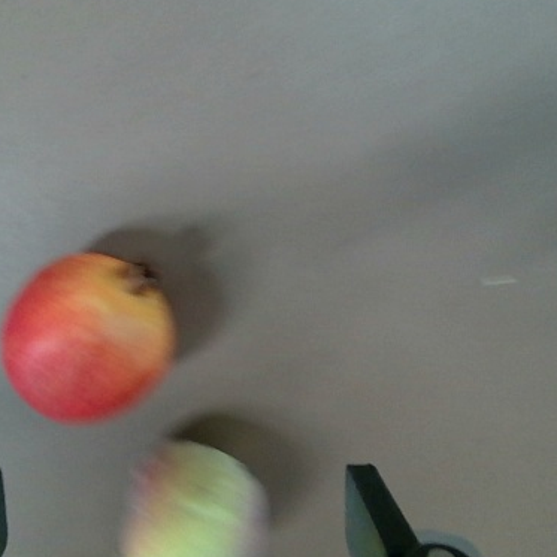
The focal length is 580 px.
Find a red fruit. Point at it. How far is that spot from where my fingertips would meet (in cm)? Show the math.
Where the fingertips would meet: pixel (176, 477), depth ≈ 16.4 cm
Red fruit: pixel (88, 327), depth ≈ 24.9 cm
Ahead = object depth − fingertip depth = 24.9 − 16.4 = 8.5 cm
Right of the fingertips ≈ -4.3 cm
Down from the fingertips ≈ -3.3 cm
Distance = √(ahead² + right² + down²) = √(8.5² + (-4.3)² + (-3.3)²) = 10.1 cm
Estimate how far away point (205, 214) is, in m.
0.285
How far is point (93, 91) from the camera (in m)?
0.275
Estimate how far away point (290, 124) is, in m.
0.269
